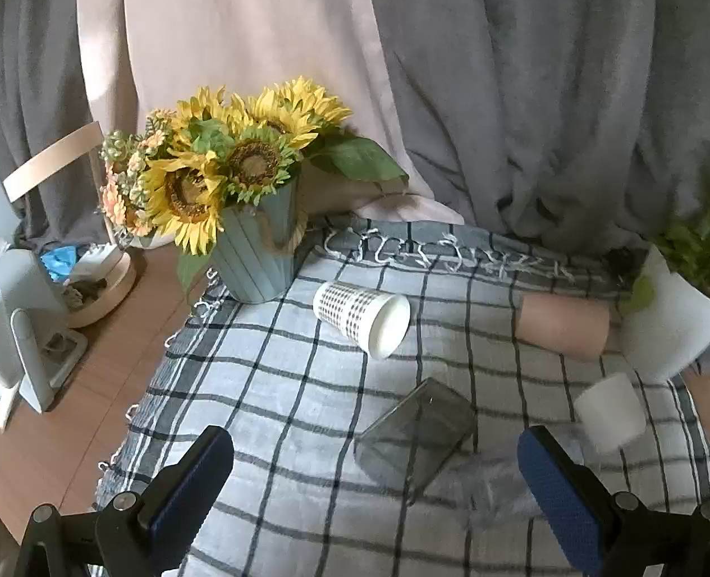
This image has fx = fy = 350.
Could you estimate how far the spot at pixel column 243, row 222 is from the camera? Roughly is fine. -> Around 35 cm.
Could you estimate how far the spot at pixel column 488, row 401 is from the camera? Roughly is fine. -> Around 32 cm.
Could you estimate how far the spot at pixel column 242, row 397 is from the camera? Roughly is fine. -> Around 34 cm.
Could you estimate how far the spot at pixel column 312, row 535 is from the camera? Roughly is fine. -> Around 23 cm.
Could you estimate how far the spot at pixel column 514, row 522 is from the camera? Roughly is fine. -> Around 22 cm.
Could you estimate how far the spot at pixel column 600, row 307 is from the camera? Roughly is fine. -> Around 32 cm.
